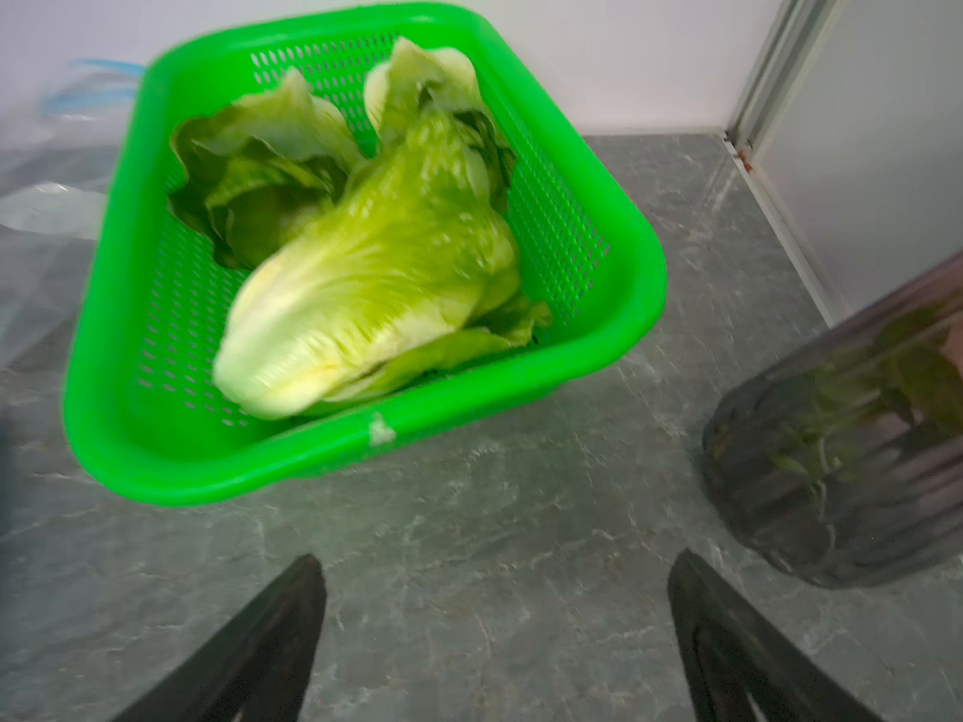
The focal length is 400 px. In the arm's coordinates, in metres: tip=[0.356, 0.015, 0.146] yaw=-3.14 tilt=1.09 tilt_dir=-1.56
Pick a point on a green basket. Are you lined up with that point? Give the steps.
Green basket: at (171, 444)
Where the gripper would land if it went straight down: (500, 625)
Gap right in the image ≈ -0.138 m
Gap up in the image ≈ 0.054 m
Image right, in the arm's axes = (cos(yaw), sin(yaw)) = (cos(-3.14), sin(-3.14)) = (-1.000, -0.002)
Image up, in the arm's axes = (-sin(yaw), cos(yaw)) = (0.002, -1.000)
Move = gap right · image right + gap up · image up = -0.138 · (-1.000, -0.002) + 0.054 · (0.002, -1.000) = (0.138, -0.054) m
Goal = tip + move = (0.356, 0.015) + (0.138, -0.054) = (0.494, -0.039) m
Distance to move = √(0.138² + (-0.054)²) = 0.148 m
Lined up (within 0.02 m)? 0.148 ≥ 0.02, so no
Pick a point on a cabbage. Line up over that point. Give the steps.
Cabbage: at (271, 156)
Where the gripper would land if it went straight down: (500, 625)
Gap right in the image ≈ -0.133 m
Gap up in the image ≈ 0.209 m
Image right, in the arm's axes = (cos(yaw), sin(yaw)) = (cos(-3.14), sin(-3.14)) = (-1.000, -0.002)
Image up, in the arm's axes = (-sin(yaw), cos(yaw)) = (0.002, -1.000)
Move = gap right · image right + gap up · image up = -0.133 · (-1.000, -0.002) + 0.209 · (0.002, -1.000) = (0.133, -0.209) m
Goal = tip + move = (0.356, 0.015) + (0.133, -0.209) = (0.489, -0.194) m
Distance to move = √(0.133² + (-0.209)²) = 0.248 m
Already lined up (within 0.02 m)? 0.248 ≥ 0.02, so no
